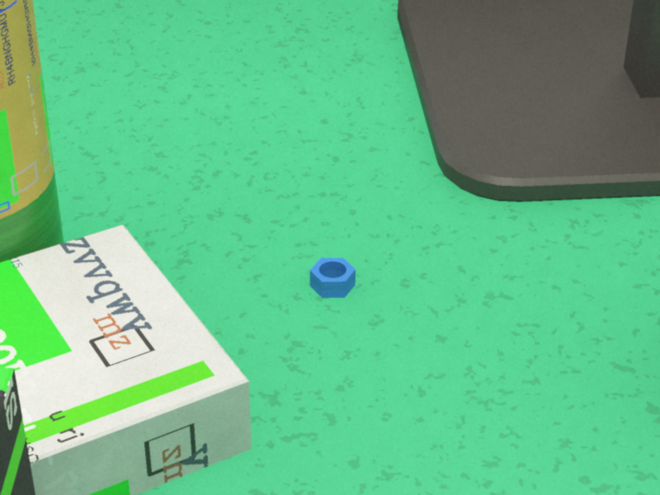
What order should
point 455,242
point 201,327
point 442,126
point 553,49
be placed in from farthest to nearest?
point 553,49 → point 442,126 → point 455,242 → point 201,327

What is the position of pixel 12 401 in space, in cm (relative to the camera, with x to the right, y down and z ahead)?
(-7.2, 3.5, 31.0)

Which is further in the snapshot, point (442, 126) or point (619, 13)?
point (619, 13)

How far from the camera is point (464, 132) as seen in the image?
504 millimetres

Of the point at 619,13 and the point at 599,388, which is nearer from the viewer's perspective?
the point at 599,388

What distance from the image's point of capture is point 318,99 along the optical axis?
21.37 inches

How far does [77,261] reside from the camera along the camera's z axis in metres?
0.409

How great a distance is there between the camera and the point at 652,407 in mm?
399

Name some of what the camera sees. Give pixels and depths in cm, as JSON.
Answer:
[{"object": "nut", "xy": [332, 277], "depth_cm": 44.8}]

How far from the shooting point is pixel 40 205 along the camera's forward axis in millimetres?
416

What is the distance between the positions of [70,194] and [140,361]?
5.16 inches

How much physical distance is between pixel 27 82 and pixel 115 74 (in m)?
0.166

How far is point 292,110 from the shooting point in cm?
53.6

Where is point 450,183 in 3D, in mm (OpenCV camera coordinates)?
(44, -23, 494)

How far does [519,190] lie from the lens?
48.0 cm

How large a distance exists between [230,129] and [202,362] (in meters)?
0.169

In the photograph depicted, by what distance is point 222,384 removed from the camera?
1.198 feet

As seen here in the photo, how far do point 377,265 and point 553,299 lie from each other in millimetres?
59
